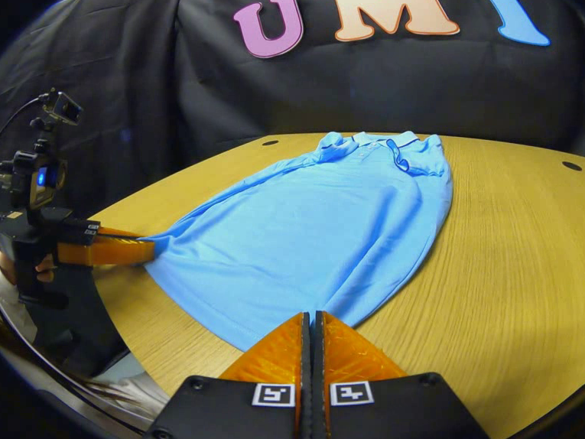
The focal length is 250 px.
- Which sits closer to the camera, point x=511, y=163 or point x=297, y=386, in this frame? Reply in plain English.
- That's point x=297, y=386.
- Guess how far point x=470, y=194 is from the lens. Reply in plain English.
- The camera is 11.0 inches from point x=470, y=194.
- Estimate depth: point x=277, y=122. Reply in plain English.
- About 31.7 inches from the camera.
- Tell me how far into the scene point x=494, y=345 sits, measured from the camera. Reply in plain English.
- Close to 4.1 inches.
